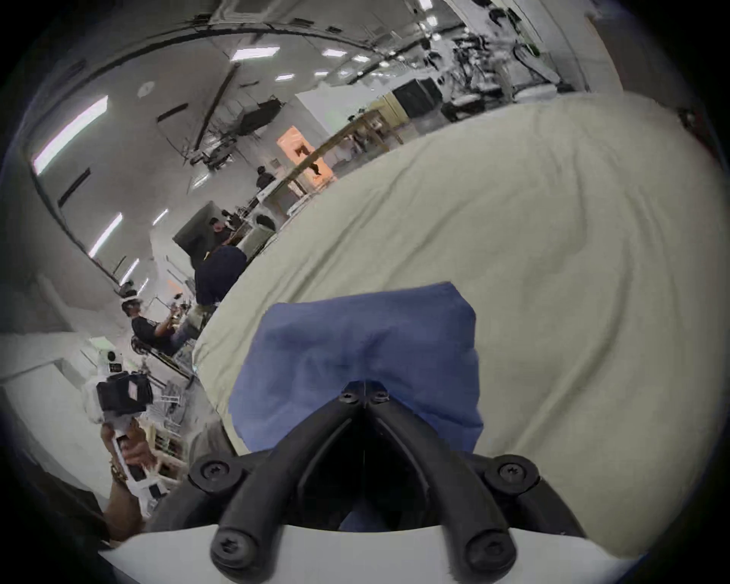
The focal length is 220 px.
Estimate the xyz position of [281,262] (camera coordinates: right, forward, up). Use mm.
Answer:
(-240, 583, 84)

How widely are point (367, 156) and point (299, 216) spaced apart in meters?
5.374

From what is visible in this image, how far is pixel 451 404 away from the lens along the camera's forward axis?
0.091 metres

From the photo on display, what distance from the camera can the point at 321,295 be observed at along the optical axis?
0.301 metres

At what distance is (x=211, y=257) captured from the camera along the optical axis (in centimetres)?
135.0

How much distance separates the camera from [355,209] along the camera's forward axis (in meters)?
0.485

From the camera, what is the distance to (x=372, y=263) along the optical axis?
0.905 feet

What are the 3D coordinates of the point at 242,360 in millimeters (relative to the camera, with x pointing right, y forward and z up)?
(-221, 336, -123)

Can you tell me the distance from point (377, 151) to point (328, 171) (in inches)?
98.34

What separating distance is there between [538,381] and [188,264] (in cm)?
761.5

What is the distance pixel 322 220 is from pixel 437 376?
0.600m

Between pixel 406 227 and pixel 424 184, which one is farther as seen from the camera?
pixel 424 184

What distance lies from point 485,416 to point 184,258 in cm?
758.7

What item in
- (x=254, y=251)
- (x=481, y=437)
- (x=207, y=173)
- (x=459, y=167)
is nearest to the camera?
(x=481, y=437)

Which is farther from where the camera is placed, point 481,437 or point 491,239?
point 491,239

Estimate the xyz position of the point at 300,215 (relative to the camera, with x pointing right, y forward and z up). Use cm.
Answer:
(-33.8, 105.7, 40.6)

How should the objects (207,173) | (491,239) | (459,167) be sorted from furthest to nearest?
(207,173) > (459,167) > (491,239)

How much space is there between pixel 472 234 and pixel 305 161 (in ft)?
6.989

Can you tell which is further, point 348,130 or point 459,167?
point 348,130

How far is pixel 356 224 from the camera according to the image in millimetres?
410

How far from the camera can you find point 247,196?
638.2 centimetres

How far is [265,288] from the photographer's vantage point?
524mm

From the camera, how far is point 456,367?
103mm
